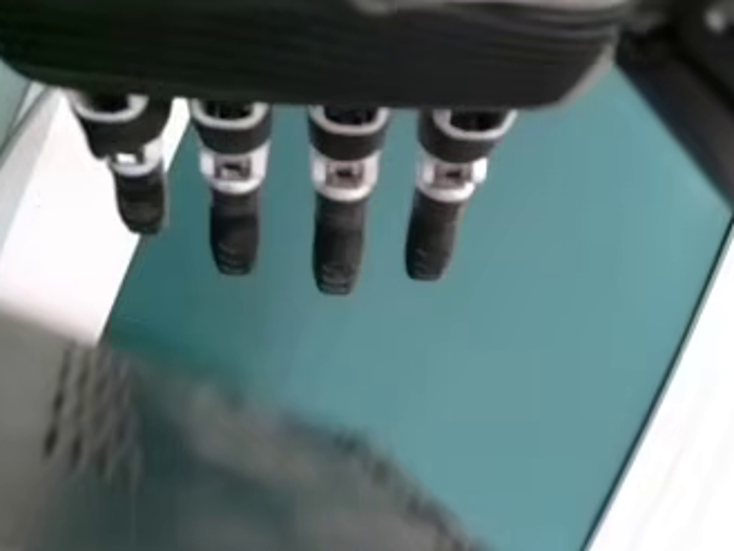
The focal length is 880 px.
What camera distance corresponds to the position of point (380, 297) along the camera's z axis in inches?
26.56

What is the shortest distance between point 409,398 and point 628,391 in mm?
219

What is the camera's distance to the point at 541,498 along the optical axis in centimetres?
74.8

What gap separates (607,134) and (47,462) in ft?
2.023

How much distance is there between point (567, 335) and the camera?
74.1 centimetres

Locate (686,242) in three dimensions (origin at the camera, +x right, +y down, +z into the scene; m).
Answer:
(0.296, -0.031, 0.783)

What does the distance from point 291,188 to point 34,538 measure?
482 millimetres

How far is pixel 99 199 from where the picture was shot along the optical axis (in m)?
0.543

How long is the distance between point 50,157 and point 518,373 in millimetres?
415

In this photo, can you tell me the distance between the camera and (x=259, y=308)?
2.095 ft

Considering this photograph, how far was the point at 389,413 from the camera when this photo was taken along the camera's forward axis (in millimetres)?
685

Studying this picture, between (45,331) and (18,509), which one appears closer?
(18,509)

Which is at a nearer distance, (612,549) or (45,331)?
(45,331)

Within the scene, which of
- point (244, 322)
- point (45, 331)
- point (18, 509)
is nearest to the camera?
point (18, 509)

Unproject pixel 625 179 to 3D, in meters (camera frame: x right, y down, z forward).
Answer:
(0.228, -0.084, 0.751)

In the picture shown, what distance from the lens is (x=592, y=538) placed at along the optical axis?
30.24 inches

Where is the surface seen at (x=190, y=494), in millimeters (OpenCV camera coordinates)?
(-52, 66, 252)

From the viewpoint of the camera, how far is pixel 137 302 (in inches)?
23.85

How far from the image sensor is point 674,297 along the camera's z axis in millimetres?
782

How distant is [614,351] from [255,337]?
327mm

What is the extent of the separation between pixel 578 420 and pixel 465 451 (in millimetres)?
115

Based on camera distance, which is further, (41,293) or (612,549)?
(612,549)

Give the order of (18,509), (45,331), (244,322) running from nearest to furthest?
(18,509), (45,331), (244,322)
